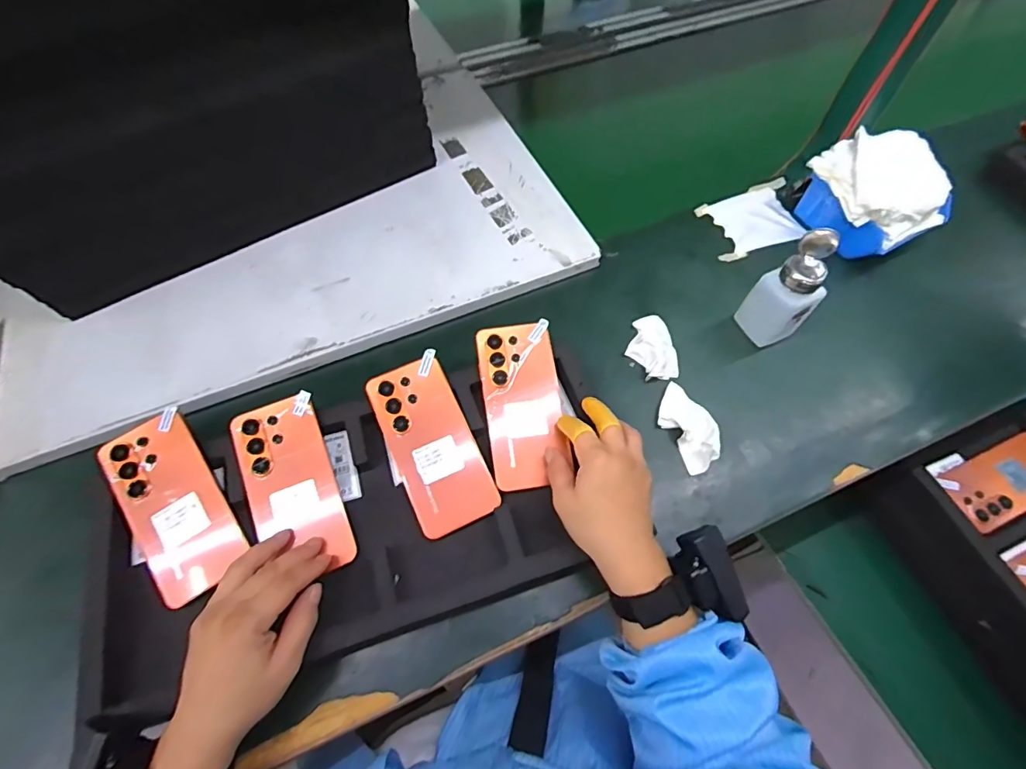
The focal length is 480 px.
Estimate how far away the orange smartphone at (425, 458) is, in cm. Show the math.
Opposite edges: (396, 369), (467, 525)
Actual size across the line of sight ≈ 16.6 cm
Size in pixels = √((467 - 396)² + (525 - 369)²) = 171 px
Depth = focal length · actual size / size in pixels = 480 · 16.6 / 171 = 46.6 cm
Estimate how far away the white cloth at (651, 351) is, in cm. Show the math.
Opposite edges: (650, 315), (650, 379)
Actual size across the line of sight ≈ 7.3 cm
Size in pixels = 379 - 315 = 64 px
Depth = focal length · actual size / size in pixels = 480 · 7.3 / 64 = 54.8 cm
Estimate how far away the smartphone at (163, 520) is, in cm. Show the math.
Opposite edges: (133, 428), (213, 586)
Actual size across the line of sight ≈ 15.8 cm
Size in pixels = √((213 - 133)² + (586 - 428)²) = 177 px
Depth = focal length · actual size / size in pixels = 480 · 15.8 / 177 = 42.8 cm
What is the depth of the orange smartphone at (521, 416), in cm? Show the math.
Opposite edges: (512, 325), (536, 488)
Actual size across the line of sight ≈ 16.7 cm
Size in pixels = √((536 - 512)² + (488 - 325)²) = 165 px
Depth = focal length · actual size / size in pixels = 480 · 16.7 / 165 = 48.6 cm
